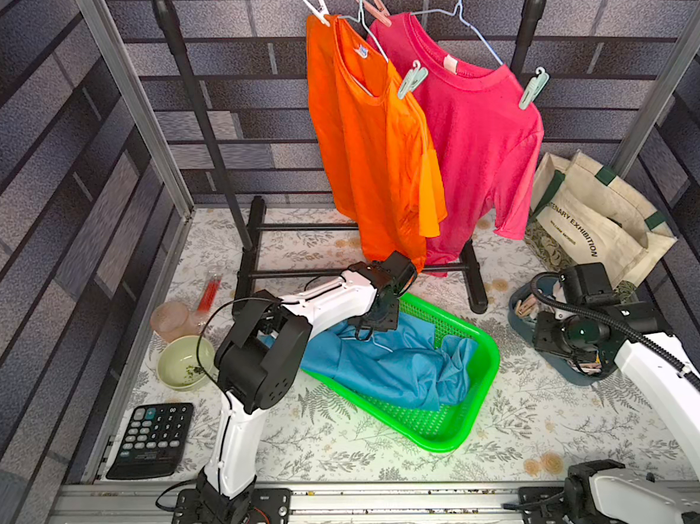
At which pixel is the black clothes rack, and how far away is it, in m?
(470, 249), 1.113 m
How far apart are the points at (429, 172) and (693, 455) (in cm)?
46.7
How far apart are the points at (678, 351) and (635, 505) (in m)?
0.219
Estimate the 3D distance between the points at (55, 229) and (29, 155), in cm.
13.3
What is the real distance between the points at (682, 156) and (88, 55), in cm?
125.5
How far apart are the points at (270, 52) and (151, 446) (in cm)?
83.0
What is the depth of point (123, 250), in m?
0.967
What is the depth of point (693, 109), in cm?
90.7
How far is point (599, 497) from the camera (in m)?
0.635
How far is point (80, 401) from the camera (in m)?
0.828
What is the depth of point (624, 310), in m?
0.562
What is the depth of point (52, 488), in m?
0.756
